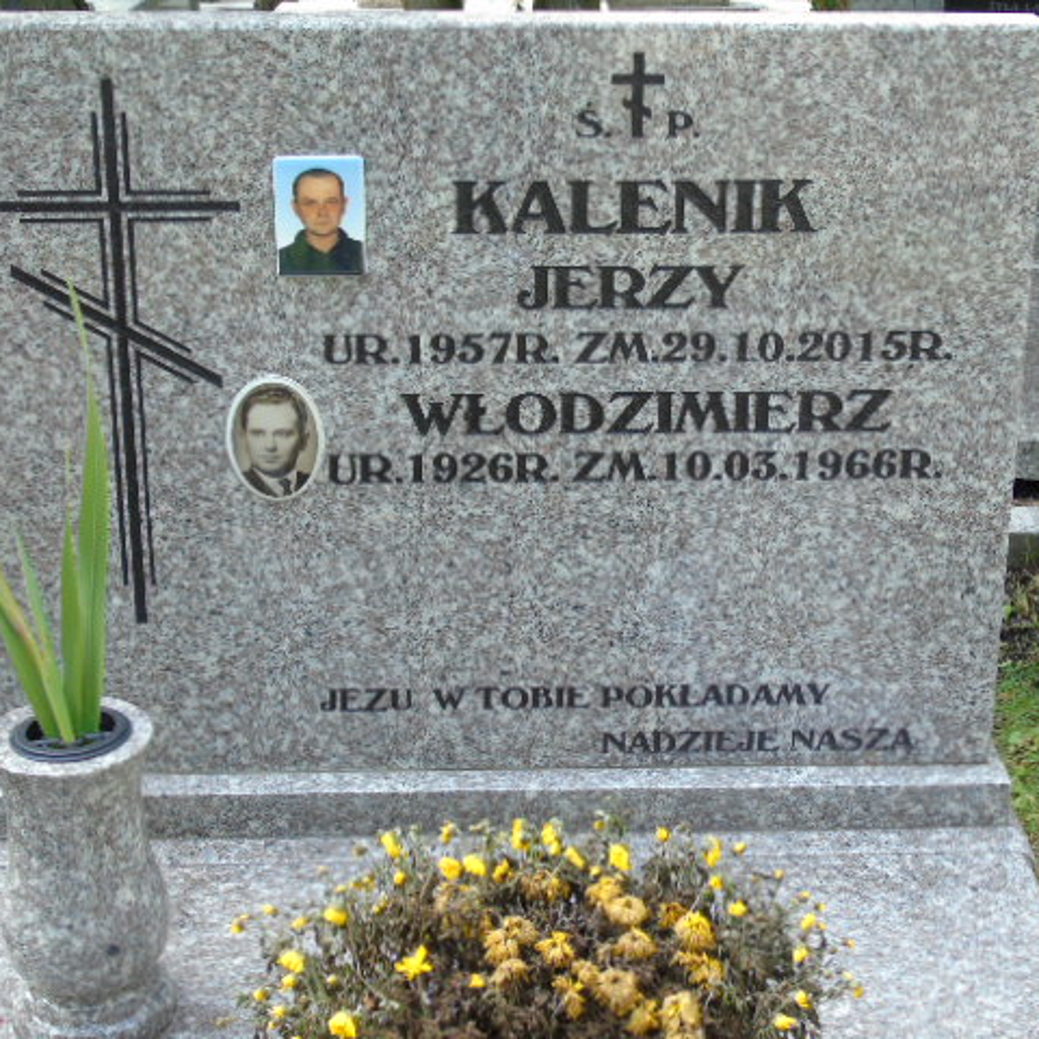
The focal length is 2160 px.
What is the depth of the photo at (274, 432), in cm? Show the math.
Endpoints: (274, 378), (274, 499)
Real size ≈ 11.1 cm
Size in pixels = 499 - 378 = 121 px
Depth = focal length · real size / size in pixels = 2160 · 11.1 / 121 = 198.1 cm
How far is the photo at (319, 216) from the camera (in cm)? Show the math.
Endpoints: (319, 157), (319, 275)
Real size ≈ 10.9 cm
Size in pixels = 275 - 157 = 118 px
Depth = focal length · real size / size in pixels = 2160 · 10.9 / 118 = 199.5 cm
